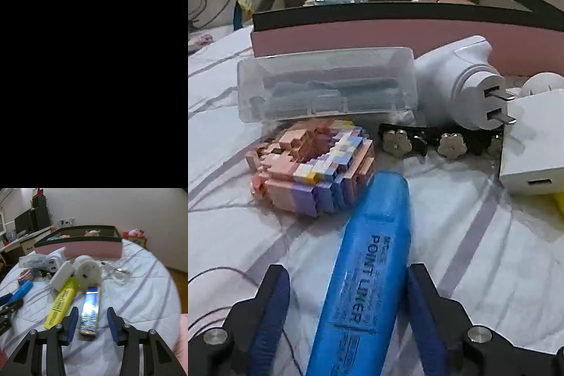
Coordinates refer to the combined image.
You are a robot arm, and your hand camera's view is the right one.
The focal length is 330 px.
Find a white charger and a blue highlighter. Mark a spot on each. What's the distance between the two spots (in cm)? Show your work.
White charger: pixel (540, 153), depth ≈ 13.4 cm
Blue highlighter: pixel (362, 296), depth ≈ 10.2 cm
Difference in the image plane ≈ 10.1 cm
Depth difference = 13.4 − 10.2 = 3.2 cm
Straight-line distance = √(difference in the image plane² + depth difference²) = √(10.1² + 3.2²) = 10.6 cm
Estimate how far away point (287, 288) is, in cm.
11.6
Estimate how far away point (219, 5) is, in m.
1.163
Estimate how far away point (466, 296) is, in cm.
11.2
